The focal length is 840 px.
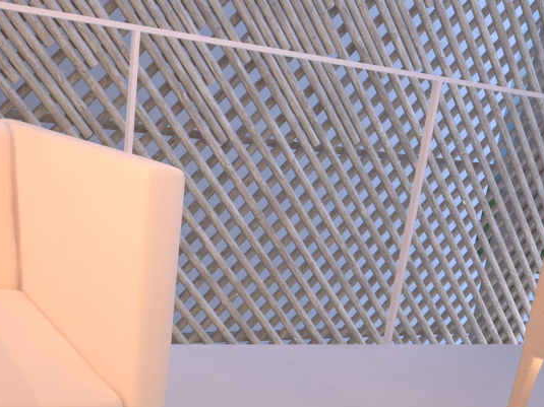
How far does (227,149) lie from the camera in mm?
3354

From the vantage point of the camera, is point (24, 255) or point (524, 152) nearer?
point (24, 255)

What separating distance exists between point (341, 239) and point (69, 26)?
1.37 m

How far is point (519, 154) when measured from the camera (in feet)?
14.4

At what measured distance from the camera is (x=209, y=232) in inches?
183

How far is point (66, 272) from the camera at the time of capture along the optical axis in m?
0.67

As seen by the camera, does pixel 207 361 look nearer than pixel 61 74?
Yes

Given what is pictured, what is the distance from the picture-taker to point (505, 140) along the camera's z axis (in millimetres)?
4090

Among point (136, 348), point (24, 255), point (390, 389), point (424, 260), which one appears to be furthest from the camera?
point (424, 260)

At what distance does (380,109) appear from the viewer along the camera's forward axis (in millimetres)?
5036

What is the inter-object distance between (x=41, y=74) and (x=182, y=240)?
0.75 metres

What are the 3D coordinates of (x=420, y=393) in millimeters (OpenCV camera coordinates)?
(244, 301, 1350)

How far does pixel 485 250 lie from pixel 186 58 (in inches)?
70.6

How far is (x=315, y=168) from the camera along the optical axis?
11.6ft

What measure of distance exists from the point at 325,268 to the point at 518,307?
1.34 m

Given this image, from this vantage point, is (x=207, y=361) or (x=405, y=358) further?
(x=405, y=358)

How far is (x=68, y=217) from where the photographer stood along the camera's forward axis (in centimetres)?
67

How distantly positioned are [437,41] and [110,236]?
3338 millimetres

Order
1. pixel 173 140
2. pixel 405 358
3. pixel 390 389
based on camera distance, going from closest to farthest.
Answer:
pixel 390 389 → pixel 405 358 → pixel 173 140

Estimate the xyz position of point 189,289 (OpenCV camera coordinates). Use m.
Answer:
(-0.32, 0.33, 3.28)

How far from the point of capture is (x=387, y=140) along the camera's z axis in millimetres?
3701

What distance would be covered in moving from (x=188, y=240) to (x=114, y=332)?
276cm

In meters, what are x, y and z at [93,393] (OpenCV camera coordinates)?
(-0.12, 0.12, 0.53)
